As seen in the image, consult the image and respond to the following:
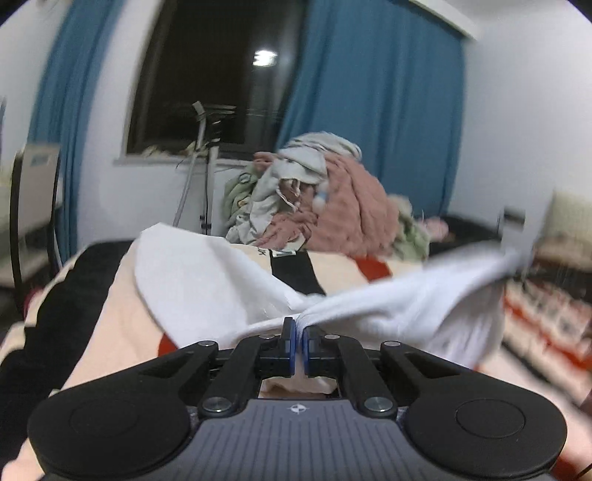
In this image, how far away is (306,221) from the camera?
45.07 inches

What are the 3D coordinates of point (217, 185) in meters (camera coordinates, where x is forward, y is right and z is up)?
(1.465, -0.447, 0.403)

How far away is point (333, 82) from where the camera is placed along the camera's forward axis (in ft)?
4.86

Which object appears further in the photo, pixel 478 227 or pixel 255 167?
pixel 478 227

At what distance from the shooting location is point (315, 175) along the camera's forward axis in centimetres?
117.8

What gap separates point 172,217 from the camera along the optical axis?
155.4 cm

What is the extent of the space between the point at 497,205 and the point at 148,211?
2.30m

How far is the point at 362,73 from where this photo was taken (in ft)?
4.96

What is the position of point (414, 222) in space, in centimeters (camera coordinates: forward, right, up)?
(143.3, 64.4, 20.0)

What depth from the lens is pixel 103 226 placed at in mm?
1454

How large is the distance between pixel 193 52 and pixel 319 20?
0.84 m

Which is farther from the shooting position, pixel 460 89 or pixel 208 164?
pixel 460 89

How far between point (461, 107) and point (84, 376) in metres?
2.55

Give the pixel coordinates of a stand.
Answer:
(213, 167)

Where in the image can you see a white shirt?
(207, 281)

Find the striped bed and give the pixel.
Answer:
(118,326)

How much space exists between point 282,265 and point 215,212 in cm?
107.4

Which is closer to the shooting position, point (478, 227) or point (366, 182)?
point (366, 182)

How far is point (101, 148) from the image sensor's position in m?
1.31

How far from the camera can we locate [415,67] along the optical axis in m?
1.54
